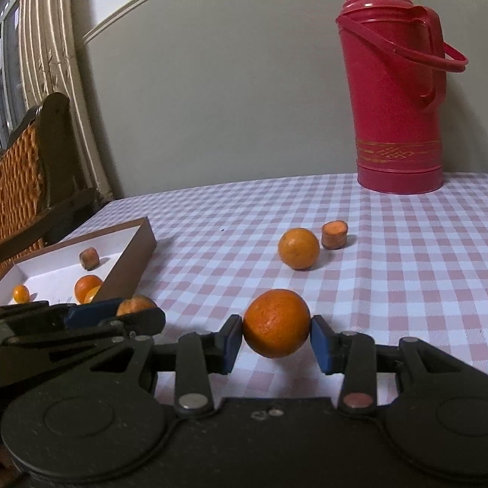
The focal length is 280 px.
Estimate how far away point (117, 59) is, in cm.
52.1
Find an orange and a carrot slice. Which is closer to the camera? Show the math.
Orange: pixel (277, 324), depth ~ 13.0 cm
Carrot slice: pixel (335, 235), depth ~ 27.6 cm
Comparison: 13.0 < 27.6
Closer: orange
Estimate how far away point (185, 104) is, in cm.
55.6
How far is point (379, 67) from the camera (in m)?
0.301
